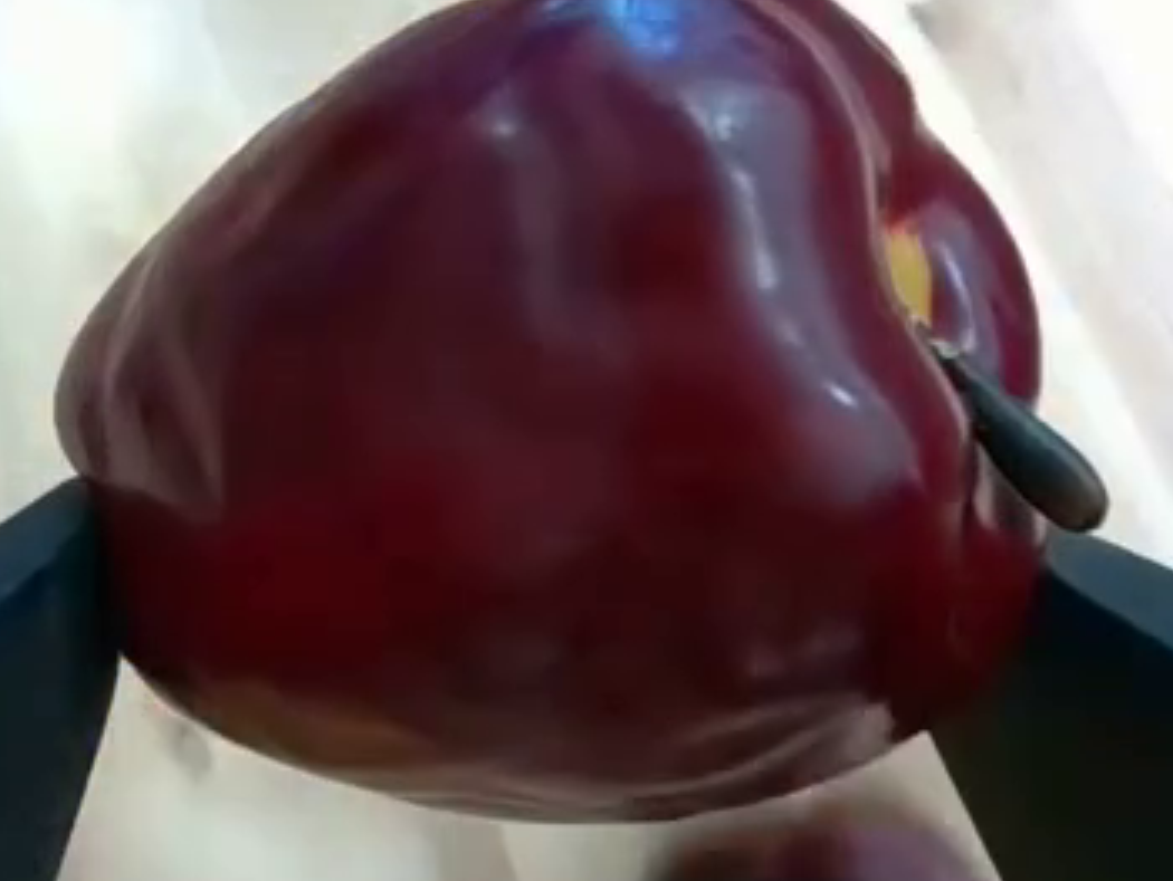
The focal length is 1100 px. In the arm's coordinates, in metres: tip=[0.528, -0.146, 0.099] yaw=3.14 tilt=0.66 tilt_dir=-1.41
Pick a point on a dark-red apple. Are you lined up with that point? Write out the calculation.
Dark-red apple: at (534, 390)
Spot straight below the gripper: (537, 538)
Error right in the image ≈ 0.002 m
Error up in the image ≈ 0.004 m
Image right, in the arm's axes = (cos(yaw), sin(yaw)) = (cos(3.14), sin(3.14)) = (-1.000, 0.002)
Image up, in the arm's axes = (-sin(yaw), cos(yaw)) = (-0.002, -1.000)
Move = error right × image right + error up × image up = 0.002 × (-1.000, 0.002) + 0.004 × (-0.002, -1.000) = (-0.002, -0.004) m
New position = tip + move = (0.528, -0.146) + (-0.002, -0.004) = (0.526, -0.150) m
Distance to move = √((-0.002)² + (-0.004)²) = 0.004 m
Lined up (within 0.02 m)? 0.004 < 0.02, so yes
